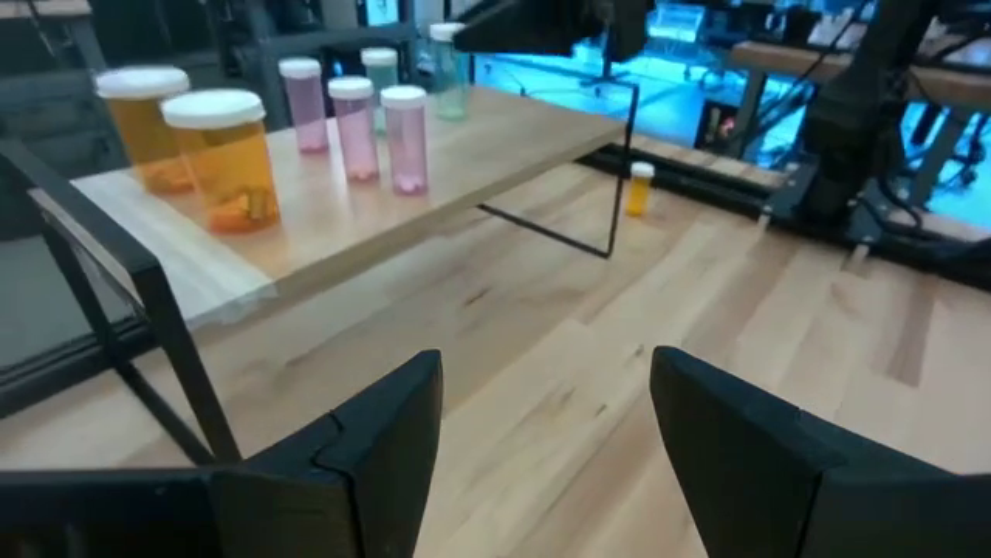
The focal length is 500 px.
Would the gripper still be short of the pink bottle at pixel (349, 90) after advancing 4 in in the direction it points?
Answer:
Yes.
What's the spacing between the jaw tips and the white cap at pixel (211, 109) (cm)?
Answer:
22.6 cm.
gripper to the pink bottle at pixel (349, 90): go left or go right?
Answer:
Left.
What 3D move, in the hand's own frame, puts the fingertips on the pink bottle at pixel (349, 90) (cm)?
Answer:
10.3 cm left / 6.2 cm up / 22.8 cm forward.
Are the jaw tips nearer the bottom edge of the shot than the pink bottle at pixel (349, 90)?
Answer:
Yes.
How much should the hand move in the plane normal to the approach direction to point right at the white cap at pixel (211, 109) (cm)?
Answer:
15.2 cm left / 5.3 cm up.
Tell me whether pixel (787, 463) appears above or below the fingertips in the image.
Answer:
Below.
